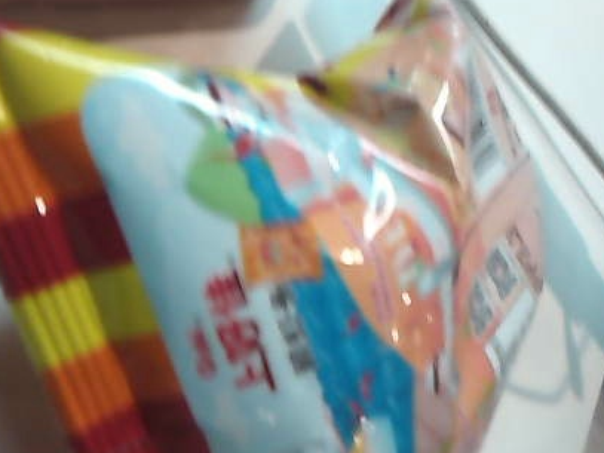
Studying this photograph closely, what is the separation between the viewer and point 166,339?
0.334 feet

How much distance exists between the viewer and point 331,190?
4.51 inches

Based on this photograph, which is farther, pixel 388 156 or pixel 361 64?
pixel 361 64

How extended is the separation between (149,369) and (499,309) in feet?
0.313

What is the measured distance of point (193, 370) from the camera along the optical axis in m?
0.103

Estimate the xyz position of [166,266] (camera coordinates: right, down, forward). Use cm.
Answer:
(-2.0, 0.6, 10.0)

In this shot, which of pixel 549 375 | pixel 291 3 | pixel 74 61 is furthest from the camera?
pixel 549 375

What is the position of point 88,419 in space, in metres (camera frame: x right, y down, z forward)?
(-0.032, 0.029, 0.102)

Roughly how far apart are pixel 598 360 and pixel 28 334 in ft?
1.108

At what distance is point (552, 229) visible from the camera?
376mm

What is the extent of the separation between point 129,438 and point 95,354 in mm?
15

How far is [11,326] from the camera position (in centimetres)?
14.2

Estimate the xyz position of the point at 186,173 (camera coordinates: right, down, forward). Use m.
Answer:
(-0.017, -0.008, 0.100)

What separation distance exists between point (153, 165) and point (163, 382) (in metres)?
0.033

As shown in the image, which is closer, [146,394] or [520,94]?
[146,394]

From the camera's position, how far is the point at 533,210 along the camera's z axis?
7.73 inches

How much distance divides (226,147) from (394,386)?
0.051 metres

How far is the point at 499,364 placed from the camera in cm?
15.8

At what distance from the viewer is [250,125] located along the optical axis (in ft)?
0.359

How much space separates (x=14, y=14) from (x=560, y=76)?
1.277 ft

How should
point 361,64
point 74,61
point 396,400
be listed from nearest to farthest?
point 74,61, point 396,400, point 361,64

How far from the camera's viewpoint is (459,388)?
140 millimetres
